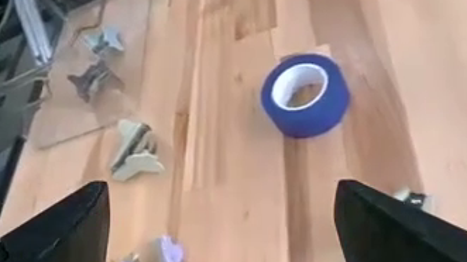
the blue-purple tape roll_width - 2 in
the blue-purple tape roll distance to camera - 13 in
